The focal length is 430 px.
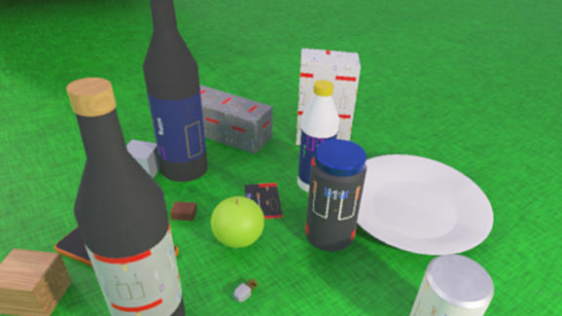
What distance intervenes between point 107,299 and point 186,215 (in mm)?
210

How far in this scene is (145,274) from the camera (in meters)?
0.43

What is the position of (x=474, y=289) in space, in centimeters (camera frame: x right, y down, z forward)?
(20.4, 13.9, 42.7)

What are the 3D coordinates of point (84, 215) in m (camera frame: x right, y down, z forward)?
(-0.166, 0.050, 0.389)

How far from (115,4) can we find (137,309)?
1.23 m

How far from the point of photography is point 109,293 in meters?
0.44

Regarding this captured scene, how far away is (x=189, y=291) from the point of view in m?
0.56

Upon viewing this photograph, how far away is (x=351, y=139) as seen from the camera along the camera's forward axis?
86.2cm

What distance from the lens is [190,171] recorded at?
2.391ft

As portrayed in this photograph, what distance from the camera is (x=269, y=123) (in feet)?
2.72

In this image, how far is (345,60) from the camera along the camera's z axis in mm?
753

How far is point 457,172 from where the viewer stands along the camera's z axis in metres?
0.74

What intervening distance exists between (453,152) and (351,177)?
15.76 inches

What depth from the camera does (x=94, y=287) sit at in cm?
56.2

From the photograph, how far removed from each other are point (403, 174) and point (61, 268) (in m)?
0.54

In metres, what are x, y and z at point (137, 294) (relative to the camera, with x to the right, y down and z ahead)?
(-0.140, 0.135, 0.439)

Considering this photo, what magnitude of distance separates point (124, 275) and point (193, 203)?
0.836ft
